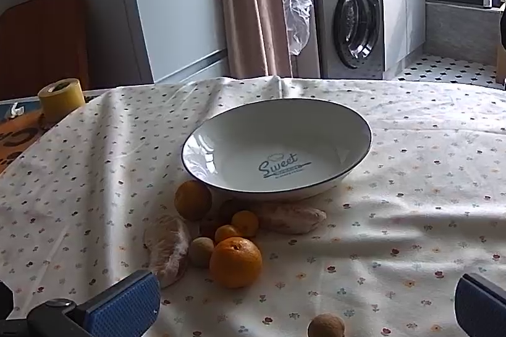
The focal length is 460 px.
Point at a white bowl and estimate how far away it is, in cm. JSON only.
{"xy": [286, 149], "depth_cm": 54.4}
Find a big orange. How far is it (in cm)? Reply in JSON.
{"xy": [235, 260], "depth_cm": 35.6}
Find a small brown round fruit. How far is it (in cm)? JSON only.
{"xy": [324, 332], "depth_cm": 30.2}
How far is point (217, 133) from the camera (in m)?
0.55
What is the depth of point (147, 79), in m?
1.27
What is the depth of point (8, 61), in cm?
122.5
